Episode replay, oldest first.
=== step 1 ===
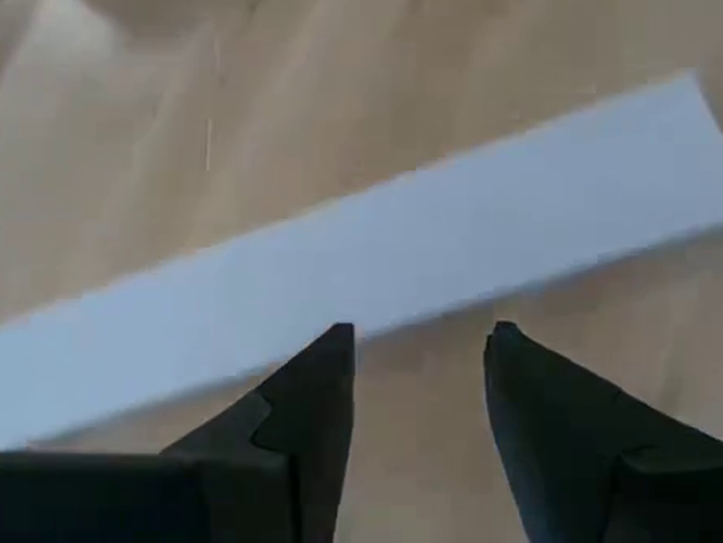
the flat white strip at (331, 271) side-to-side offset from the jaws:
2.4 centimeters to the left
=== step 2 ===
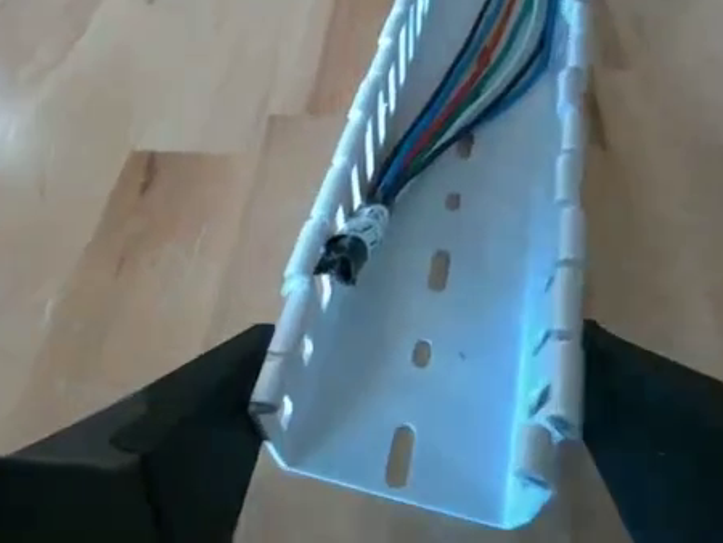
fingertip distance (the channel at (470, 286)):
4.0 centimeters
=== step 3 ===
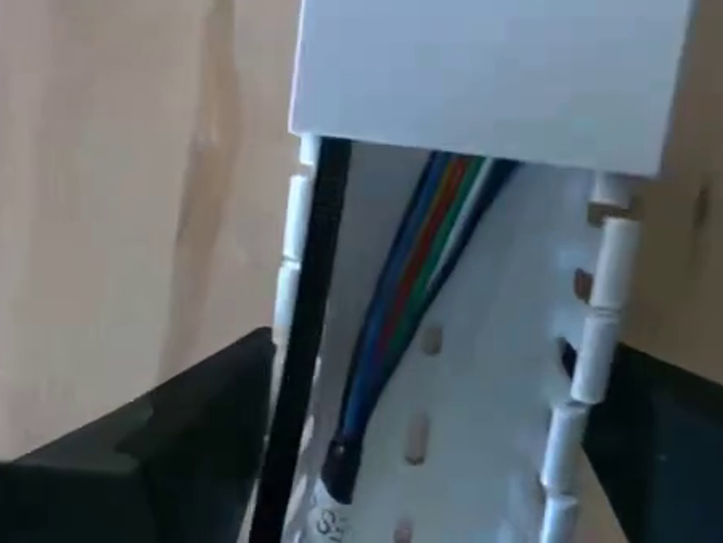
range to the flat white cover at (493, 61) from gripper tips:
6.0 centimeters
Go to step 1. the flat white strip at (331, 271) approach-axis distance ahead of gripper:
8.2 centimeters
